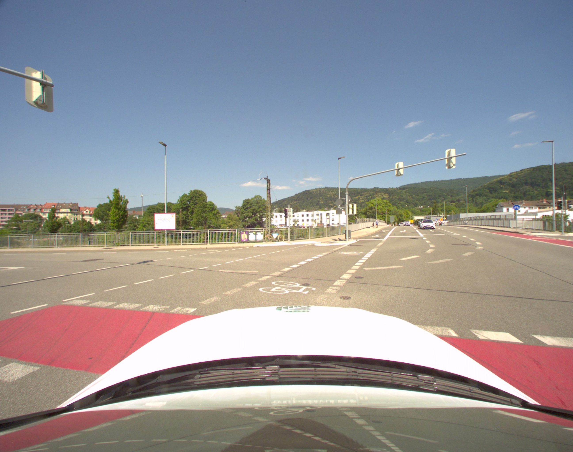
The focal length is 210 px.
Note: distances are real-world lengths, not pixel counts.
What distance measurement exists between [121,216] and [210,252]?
552 inches

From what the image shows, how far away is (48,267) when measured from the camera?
9430mm

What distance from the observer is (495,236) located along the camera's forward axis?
726 inches

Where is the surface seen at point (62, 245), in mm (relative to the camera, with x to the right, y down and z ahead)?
(-23486, 2089, 22025)

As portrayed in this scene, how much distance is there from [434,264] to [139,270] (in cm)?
1051

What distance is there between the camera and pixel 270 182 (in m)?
29.5

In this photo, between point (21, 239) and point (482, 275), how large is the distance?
34213 mm

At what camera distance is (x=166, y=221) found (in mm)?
19465

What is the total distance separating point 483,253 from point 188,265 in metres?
13.0

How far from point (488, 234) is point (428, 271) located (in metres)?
20.4

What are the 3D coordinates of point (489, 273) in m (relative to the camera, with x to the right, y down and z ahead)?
(5.53, 1.34, 5.95)

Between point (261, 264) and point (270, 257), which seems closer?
point (261, 264)

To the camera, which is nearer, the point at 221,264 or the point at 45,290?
the point at 45,290

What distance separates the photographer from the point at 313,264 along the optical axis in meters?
8.22

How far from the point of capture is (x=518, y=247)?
11558 mm

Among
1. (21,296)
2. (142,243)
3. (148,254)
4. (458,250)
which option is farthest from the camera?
(142,243)

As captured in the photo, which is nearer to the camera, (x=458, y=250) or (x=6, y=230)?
(x=458, y=250)

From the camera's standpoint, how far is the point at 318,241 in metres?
19.7

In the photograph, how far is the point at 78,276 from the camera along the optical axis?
726 centimetres

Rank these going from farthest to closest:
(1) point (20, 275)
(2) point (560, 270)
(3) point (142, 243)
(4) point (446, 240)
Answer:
(3) point (142, 243), (4) point (446, 240), (1) point (20, 275), (2) point (560, 270)

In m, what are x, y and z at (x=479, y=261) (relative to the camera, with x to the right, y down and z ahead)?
(6.87, 1.32, 7.80)

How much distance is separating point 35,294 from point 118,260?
6.16 metres

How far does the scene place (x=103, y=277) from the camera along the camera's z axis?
704 cm
